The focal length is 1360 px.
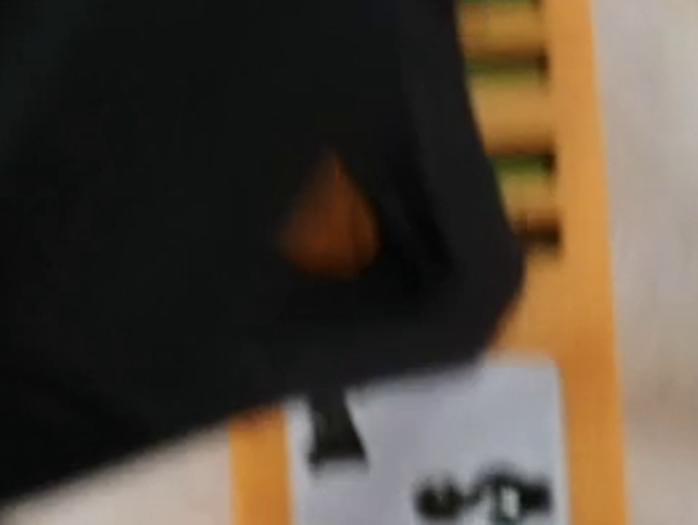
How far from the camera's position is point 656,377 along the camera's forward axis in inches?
7.67

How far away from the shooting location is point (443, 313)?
148 millimetres

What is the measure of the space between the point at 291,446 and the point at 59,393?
10.2cm

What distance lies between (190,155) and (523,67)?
0.112m

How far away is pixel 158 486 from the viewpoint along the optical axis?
0.643 ft

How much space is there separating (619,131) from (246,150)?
14.1 centimetres

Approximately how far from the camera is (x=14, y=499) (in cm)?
6.5

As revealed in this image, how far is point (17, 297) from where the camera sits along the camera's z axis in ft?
0.198

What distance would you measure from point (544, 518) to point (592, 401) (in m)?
0.015

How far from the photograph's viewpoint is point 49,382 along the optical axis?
0.064 metres

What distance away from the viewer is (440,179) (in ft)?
0.441

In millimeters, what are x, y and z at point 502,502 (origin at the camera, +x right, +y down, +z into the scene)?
(19, 29, 163)

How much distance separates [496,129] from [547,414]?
0.036 meters

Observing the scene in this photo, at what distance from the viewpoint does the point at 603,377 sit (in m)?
0.164

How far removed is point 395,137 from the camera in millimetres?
130

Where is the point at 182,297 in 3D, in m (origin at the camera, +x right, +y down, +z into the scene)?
(-0.008, 0.002, 0.068)

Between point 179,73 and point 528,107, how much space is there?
11.1cm

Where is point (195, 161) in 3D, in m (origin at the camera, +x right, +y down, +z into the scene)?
(-0.007, -0.005, 0.064)
